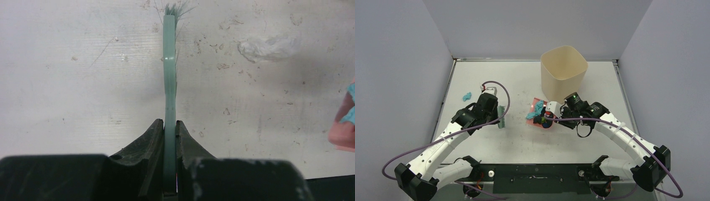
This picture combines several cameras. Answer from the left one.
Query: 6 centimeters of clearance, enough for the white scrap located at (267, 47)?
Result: yep
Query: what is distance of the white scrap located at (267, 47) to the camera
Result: 31.0 centimeters
